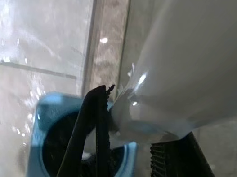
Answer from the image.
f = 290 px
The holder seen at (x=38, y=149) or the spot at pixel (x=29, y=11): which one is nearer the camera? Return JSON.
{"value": "holder seen at (x=38, y=149)"}
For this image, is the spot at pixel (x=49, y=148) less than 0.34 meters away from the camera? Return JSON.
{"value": true}
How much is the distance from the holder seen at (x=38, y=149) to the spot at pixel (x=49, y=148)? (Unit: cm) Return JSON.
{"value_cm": 1.0}
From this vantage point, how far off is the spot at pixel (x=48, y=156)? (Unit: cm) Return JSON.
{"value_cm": 25.8}
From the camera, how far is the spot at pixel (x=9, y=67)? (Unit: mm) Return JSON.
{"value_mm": 415}
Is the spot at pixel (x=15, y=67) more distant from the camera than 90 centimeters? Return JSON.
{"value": false}
